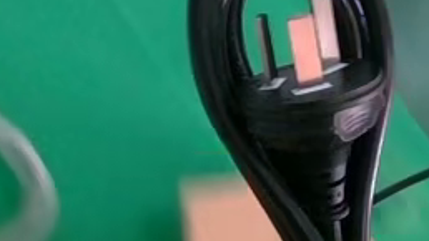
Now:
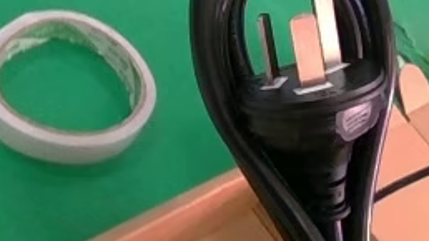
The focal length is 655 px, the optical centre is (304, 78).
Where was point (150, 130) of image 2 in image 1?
out of view
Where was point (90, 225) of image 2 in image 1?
out of view
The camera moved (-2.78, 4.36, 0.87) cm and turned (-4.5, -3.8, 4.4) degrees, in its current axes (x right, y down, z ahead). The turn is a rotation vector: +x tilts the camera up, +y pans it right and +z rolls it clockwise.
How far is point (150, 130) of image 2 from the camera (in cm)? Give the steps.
Match in image 1: out of view, so can't triangulate
Depth by eye ~ 36.2 cm
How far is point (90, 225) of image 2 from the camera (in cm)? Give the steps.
Match in image 1: out of view, so can't triangulate
Depth by eye ~ 30.7 cm
